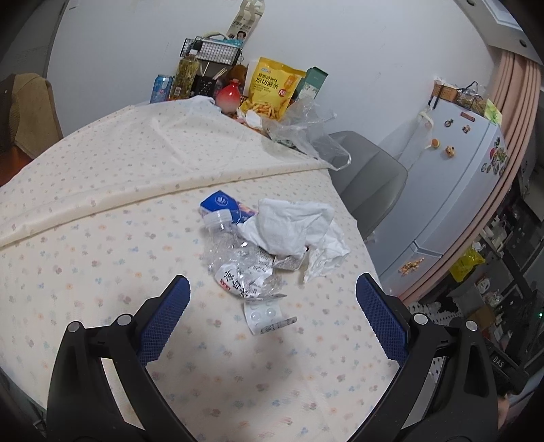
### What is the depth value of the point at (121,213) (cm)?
21.7 centimetres.

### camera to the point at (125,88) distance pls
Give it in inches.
31.2 inches.

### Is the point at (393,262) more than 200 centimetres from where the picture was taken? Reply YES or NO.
NO.

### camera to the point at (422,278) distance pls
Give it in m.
1.208 metres.

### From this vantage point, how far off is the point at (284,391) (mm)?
142 millimetres.

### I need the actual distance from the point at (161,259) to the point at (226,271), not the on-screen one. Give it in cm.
7.5 centimetres.

